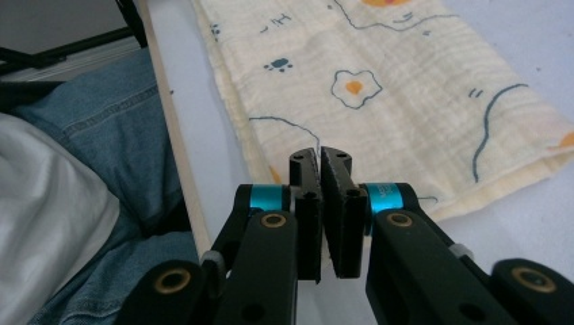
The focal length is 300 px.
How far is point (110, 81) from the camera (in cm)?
31.4
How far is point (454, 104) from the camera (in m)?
0.155
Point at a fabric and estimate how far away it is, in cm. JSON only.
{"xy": [58, 203], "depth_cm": 23.0}
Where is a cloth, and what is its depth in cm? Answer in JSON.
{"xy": [370, 77], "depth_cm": 17.2}
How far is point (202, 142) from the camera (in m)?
0.166
